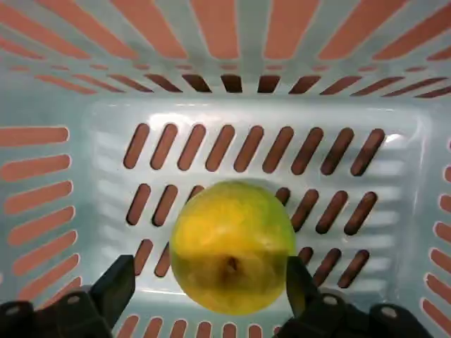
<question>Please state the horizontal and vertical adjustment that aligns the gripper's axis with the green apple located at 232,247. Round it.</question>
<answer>Right 1cm; up 1cm</answer>
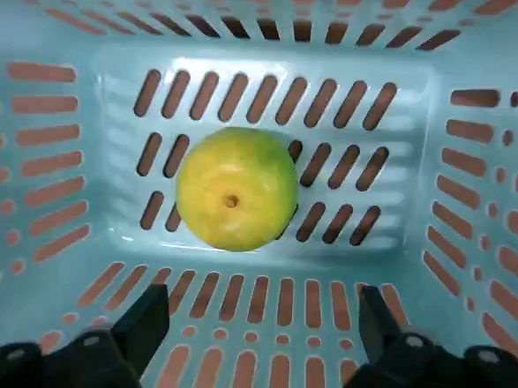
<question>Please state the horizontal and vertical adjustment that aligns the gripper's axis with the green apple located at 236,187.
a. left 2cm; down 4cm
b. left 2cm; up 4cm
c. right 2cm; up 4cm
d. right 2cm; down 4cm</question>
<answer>b. left 2cm; up 4cm</answer>
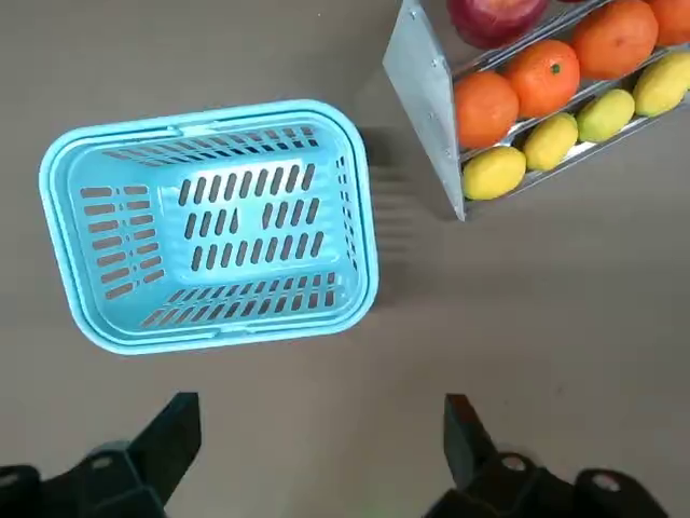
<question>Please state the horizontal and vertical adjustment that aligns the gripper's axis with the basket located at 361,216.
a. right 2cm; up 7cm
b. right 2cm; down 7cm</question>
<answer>a. right 2cm; up 7cm</answer>
